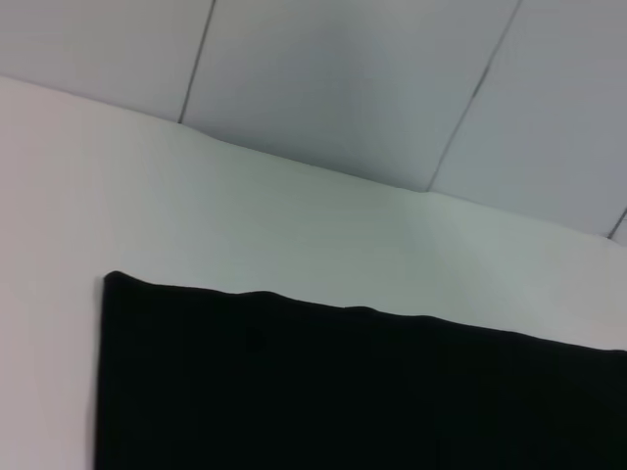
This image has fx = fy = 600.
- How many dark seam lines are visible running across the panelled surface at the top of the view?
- Three dark seam lines are visible.
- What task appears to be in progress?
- Possibly handling or spreading a cloth
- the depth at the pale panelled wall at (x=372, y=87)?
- 754mm
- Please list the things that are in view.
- Black cloth-like item, white surface, pale panels
